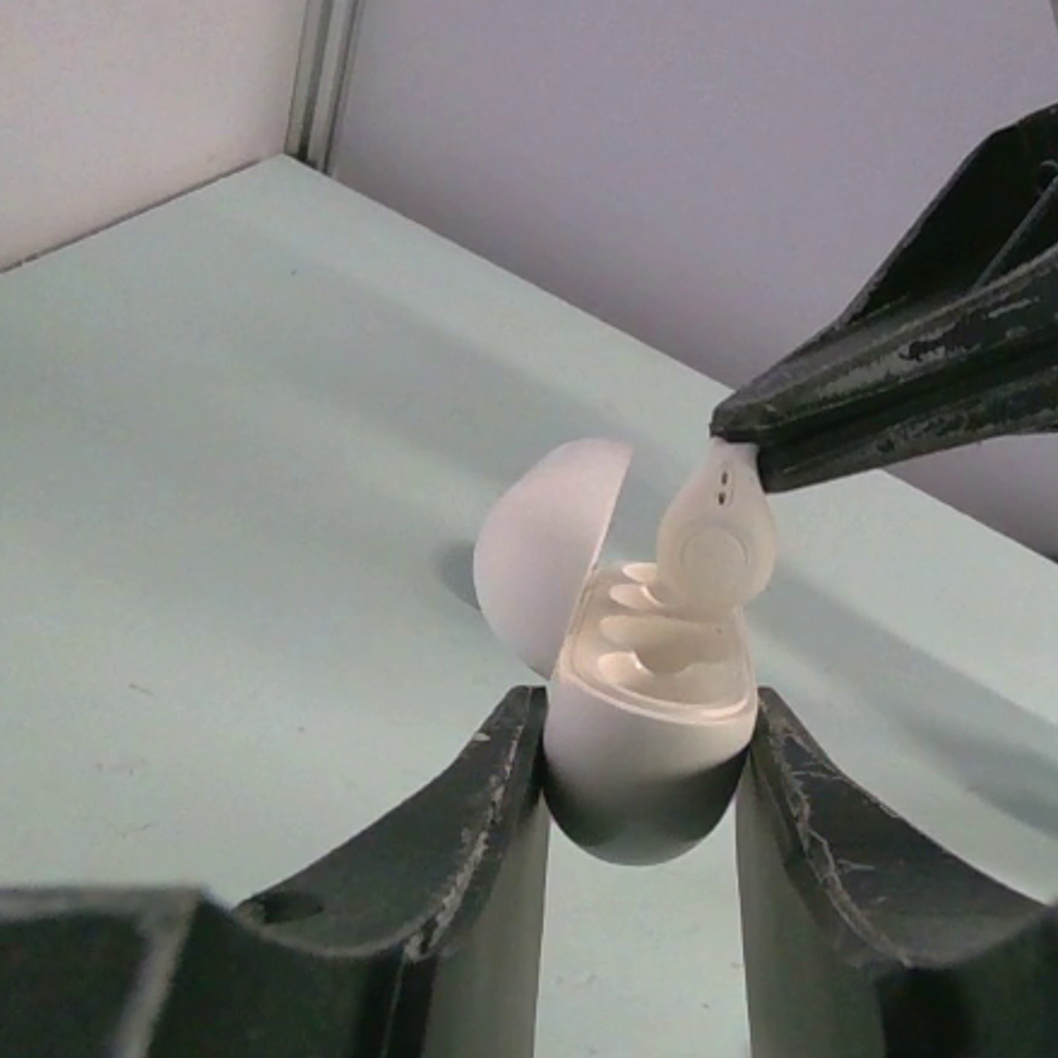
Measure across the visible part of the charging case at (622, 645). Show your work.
Actual size ≈ 5.0 cm
Endpoints: (556, 451), (691, 844)
Apparent size = √((691 - 556)² + (844 - 451)²) = 416 px
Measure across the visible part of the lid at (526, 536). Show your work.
Actual size ≈ 1.4 cm
Endpoints: (486, 520), (595, 564)
Apparent size = √((595 - 486)² + (564 - 520)²) = 118 px
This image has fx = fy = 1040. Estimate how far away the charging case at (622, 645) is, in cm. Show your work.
Distance from the camera = focal length · actual size / apparent size = 1040 · 5.0 / 416 = 12.5 cm
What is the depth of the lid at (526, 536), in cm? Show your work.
Distance from the camera = focal length · actual size / apparent size = 1040 · 1.4 / 118 = 12.3 cm
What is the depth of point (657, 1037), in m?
0.414
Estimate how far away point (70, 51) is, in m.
0.566
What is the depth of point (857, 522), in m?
0.742
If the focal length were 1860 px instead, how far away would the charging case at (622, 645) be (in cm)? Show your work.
Distance from the camera = focal length · actual size / apparent size = 1860 · 5.0 / 416 = 22.4 cm
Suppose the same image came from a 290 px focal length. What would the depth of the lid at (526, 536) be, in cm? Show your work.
Distance from the camera = focal length · actual size / apparent size = 290 · 1.4 / 118 = 3.4 cm
